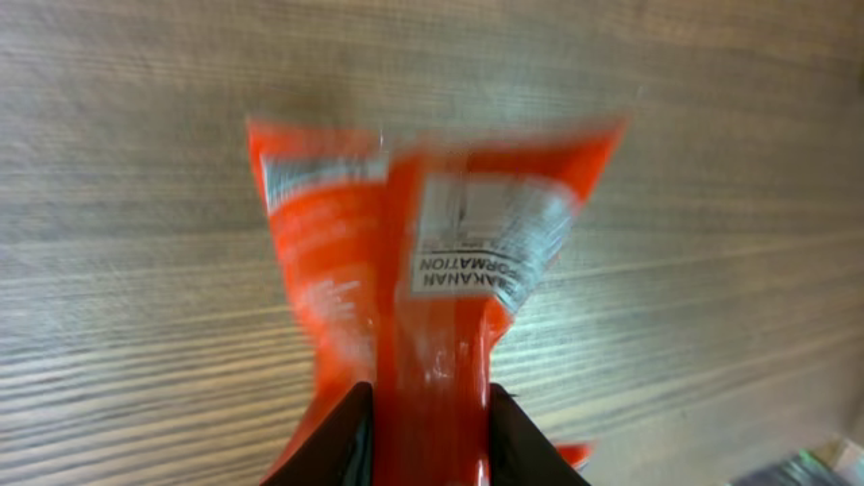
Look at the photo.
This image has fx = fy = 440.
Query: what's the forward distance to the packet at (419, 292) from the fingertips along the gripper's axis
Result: Around 0.7 cm.
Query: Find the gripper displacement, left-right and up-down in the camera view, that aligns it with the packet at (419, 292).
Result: 0.2 cm to the left and 2.3 cm up.
